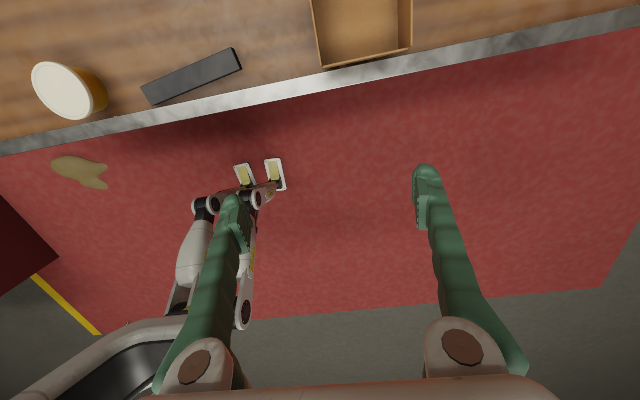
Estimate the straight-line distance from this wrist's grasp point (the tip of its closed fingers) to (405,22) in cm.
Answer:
31.6

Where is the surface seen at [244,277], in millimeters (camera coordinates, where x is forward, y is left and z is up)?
(791, 262, -269)

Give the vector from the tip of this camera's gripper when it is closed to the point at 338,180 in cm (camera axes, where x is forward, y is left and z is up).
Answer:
(132.7, -11.6, 12.7)

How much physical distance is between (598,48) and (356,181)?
1.348 metres

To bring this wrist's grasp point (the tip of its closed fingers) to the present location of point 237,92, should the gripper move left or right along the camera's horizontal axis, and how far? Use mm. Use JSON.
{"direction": "left", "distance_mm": 182}

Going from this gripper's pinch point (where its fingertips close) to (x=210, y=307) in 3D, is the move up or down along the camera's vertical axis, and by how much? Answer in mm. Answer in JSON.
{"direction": "down", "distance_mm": 45}

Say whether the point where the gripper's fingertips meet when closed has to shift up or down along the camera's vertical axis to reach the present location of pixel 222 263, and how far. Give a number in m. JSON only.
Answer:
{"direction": "down", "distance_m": 0.034}

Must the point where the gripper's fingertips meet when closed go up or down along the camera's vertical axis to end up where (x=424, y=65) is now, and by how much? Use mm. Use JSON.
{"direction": "up", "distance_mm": 266}

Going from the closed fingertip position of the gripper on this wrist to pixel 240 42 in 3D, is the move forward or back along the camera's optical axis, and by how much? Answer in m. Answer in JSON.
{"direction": "forward", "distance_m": 0.276}

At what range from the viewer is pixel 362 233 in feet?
5.594

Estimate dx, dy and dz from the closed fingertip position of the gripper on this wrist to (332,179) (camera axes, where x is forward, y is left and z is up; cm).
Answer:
(132.4, -7.7, 13.3)

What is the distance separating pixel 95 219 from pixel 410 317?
2.769 meters

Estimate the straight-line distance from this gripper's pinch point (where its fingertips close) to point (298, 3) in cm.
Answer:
43.9

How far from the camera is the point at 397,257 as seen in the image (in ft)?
5.932

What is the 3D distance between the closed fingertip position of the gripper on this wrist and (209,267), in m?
0.095

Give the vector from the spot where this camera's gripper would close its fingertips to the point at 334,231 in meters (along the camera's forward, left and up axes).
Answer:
(1.527, -0.103, -0.237)

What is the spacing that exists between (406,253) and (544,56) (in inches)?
54.46

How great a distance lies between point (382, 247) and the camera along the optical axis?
69.44 inches

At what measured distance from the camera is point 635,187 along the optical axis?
1469mm

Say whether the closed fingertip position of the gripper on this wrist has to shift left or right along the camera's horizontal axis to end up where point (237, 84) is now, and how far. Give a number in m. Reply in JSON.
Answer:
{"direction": "left", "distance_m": 0.183}
